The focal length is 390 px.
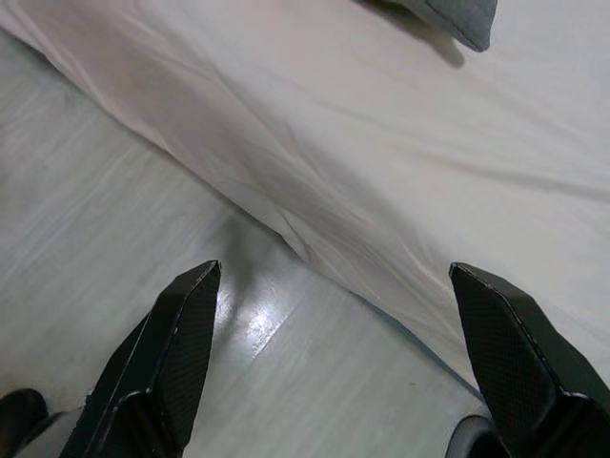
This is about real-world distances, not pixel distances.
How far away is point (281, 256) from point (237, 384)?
0.23 metres

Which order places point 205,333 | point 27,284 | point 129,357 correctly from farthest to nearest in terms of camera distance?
1. point 27,284
2. point 205,333
3. point 129,357

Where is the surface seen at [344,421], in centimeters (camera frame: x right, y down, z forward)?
(6.7, 34.4, 66.9)

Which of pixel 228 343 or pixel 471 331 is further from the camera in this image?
pixel 228 343

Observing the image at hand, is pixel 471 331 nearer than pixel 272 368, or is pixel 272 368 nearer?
pixel 471 331

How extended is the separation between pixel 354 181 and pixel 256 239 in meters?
0.43

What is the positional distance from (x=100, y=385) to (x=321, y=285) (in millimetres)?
637

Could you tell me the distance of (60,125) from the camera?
642 millimetres

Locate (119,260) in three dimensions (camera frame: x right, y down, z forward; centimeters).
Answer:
(-30.9, 6.0, 63.6)

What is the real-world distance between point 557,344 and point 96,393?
0.281ft

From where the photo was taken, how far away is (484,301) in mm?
93

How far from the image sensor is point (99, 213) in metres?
0.64

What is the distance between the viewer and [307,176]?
0.30m

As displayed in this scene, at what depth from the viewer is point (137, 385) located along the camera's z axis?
0.07m

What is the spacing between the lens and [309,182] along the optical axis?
0.30 meters

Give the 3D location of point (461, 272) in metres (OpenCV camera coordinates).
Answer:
(0.043, 0.014, 0.107)

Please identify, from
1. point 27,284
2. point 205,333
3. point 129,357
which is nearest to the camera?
point 129,357

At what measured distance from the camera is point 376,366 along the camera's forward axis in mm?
690

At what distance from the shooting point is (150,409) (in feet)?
0.22

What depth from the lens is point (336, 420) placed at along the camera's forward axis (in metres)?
0.67

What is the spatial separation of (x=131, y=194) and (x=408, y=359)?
22.40 inches

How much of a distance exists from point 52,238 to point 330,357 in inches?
19.83
